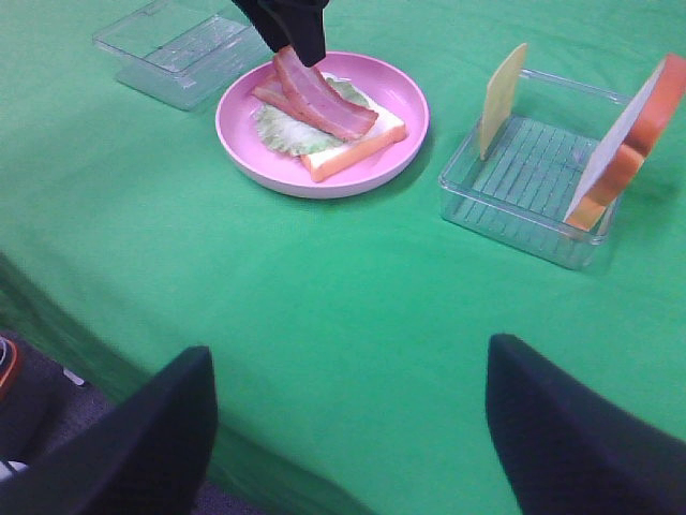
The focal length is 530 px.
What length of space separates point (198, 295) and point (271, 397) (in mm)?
104

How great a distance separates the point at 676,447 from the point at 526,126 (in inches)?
20.29

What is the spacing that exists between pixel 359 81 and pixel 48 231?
13.30 inches

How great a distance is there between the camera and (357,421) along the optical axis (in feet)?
1.16

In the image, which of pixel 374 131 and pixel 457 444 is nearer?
pixel 457 444

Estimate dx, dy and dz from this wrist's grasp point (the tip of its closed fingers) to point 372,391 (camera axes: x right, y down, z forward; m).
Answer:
(0.020, 0.073, 0.247)

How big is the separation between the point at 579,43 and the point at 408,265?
0.40 metres

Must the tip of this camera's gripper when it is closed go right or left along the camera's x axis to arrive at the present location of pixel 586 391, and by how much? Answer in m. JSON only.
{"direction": "right", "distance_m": 0.040}

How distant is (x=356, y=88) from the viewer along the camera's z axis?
555 mm

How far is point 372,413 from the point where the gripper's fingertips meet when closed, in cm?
25.2

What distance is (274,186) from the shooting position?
46.9 cm

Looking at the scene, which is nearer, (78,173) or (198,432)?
(198,432)

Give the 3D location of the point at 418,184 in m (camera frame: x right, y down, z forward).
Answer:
(0.069, -0.050, 0.494)

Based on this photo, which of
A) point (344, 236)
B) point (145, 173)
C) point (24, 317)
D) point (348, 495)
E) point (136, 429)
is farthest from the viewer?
point (24, 317)

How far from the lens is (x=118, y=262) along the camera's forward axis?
1.440 ft

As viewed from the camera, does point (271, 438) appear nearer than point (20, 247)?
Yes

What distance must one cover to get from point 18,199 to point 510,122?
1.556ft

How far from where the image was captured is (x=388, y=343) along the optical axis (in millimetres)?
389

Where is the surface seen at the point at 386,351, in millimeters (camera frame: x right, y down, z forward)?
(31, 81, 385)

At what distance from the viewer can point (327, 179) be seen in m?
0.49

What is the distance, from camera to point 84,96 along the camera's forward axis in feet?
1.91

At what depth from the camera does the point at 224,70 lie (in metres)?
0.61

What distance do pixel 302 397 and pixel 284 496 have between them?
8.2cm

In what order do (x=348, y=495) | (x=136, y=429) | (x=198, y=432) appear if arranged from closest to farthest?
(x=136, y=429) → (x=198, y=432) → (x=348, y=495)

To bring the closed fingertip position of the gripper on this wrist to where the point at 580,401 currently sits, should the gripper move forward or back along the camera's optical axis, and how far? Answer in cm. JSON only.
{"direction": "back", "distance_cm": 3.2}

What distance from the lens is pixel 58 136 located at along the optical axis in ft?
1.77

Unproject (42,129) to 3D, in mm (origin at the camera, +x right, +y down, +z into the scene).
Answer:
(-304, -110, 547)
